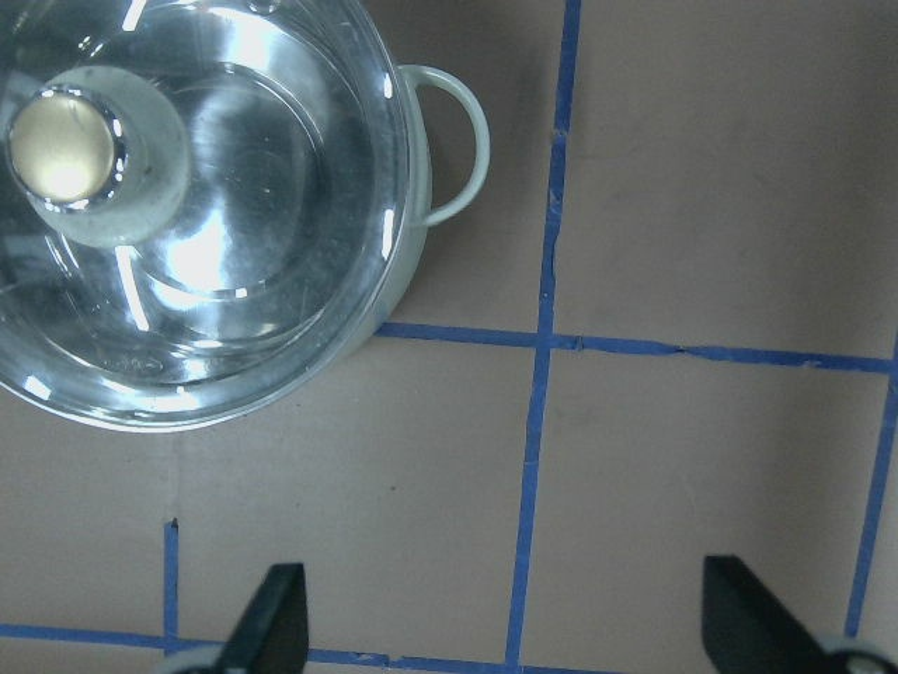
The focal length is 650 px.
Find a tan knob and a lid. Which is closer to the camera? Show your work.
Tan knob: pixel (61, 136), depth ≈ 22.8 cm
Lid: pixel (204, 174), depth ≈ 38.1 cm
Comparison: 22.8 < 38.1
Answer: tan knob
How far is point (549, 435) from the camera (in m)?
0.440
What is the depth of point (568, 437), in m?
0.440
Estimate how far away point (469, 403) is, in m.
0.437
